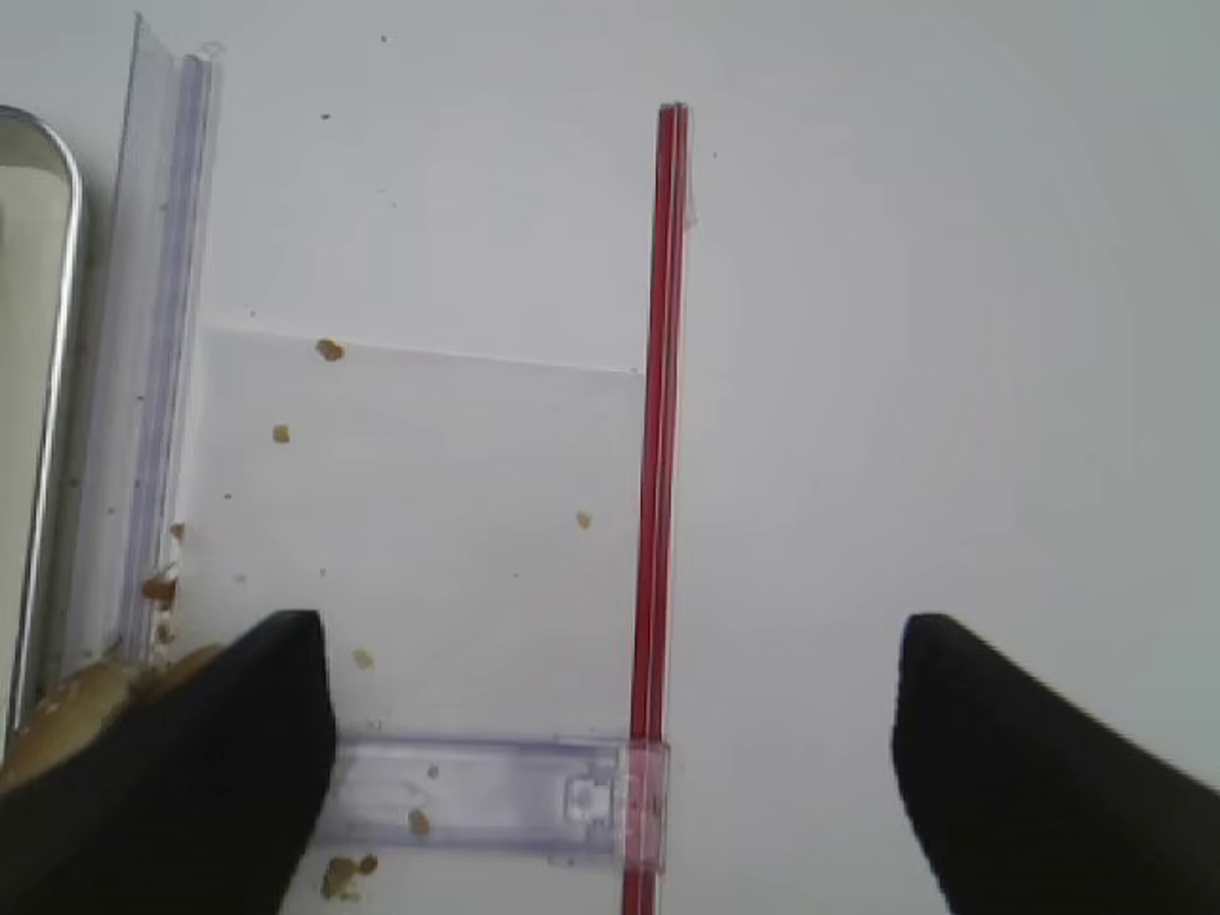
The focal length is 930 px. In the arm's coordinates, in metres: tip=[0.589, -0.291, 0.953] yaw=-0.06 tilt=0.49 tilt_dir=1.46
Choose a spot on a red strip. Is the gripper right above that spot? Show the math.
Red strip: pixel (675, 115)
Spot straight below the gripper: (593, 589)
Error right in the image ≈ 0.027 m
Error up in the image ≈ 0.166 m
Image right, in the arm's axes = (cos(yaw), sin(yaw)) = (cos(-0.06), sin(-0.06)) = (0.998, -0.060)
Image up, in the arm's axes = (-sin(yaw), cos(yaw)) = (0.060, 0.998)
Move = error right × image right + error up × image up = 0.027 × (0.998, -0.060) + 0.166 × (0.060, 0.998) = (0.037, 0.164) m
New position = tip + move = (0.589, -0.291) + (0.037, 0.164) = (0.626, -0.127) m
Distance to move = √(0.037² + 0.164²) = 0.168 m
Lined up (within 0.02 m)? 0.168 ≥ 0.02, so no
